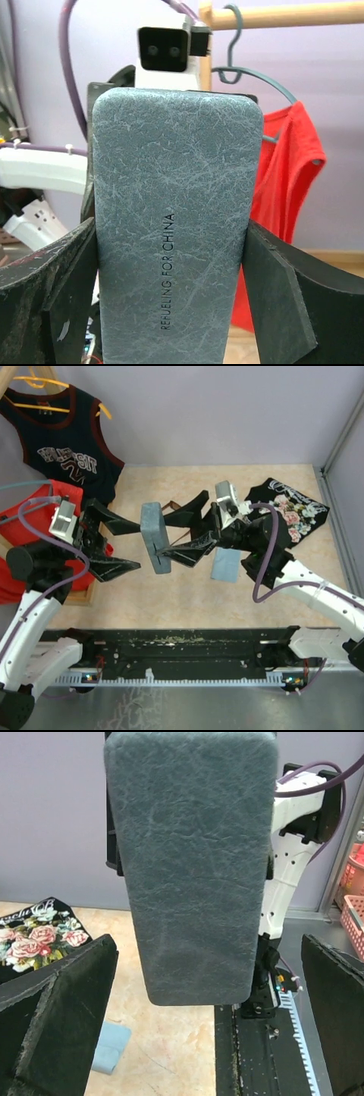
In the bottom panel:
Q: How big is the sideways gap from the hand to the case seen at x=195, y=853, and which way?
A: Left: 0.006 meters
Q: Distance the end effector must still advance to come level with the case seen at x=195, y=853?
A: 0.025 meters
